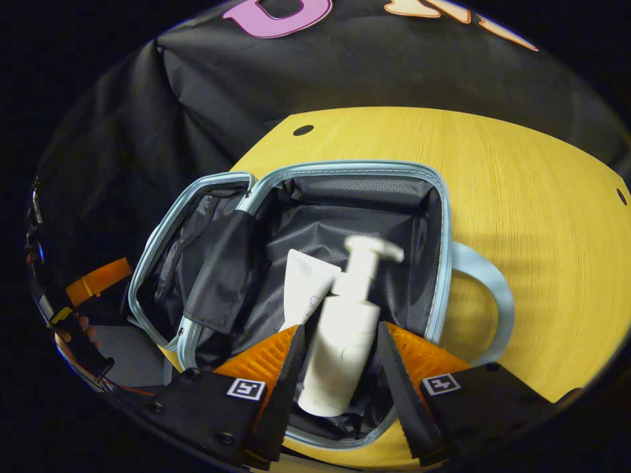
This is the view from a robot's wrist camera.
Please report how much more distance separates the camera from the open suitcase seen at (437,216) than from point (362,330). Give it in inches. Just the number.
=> 1.3
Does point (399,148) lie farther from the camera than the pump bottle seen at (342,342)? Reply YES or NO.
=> YES
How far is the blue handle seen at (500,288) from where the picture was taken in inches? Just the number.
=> 4.8
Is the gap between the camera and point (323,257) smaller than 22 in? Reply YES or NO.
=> YES
